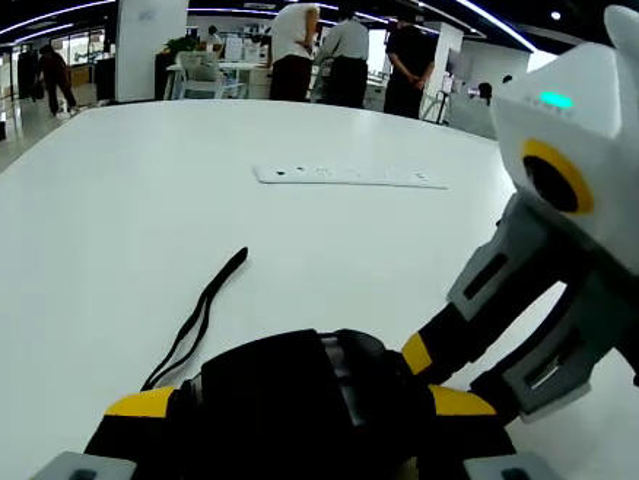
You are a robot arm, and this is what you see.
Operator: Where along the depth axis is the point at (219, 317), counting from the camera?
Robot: 18.2 centimetres.
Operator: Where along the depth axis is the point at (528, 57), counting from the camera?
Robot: 432.5 centimetres.
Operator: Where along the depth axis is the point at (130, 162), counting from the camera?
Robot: 35.5 centimetres.
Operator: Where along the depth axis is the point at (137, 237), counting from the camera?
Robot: 23.1 centimetres.
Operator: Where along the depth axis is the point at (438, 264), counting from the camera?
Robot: 27.2 centimetres.
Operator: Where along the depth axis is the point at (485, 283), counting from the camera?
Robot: 12.3 centimetres.
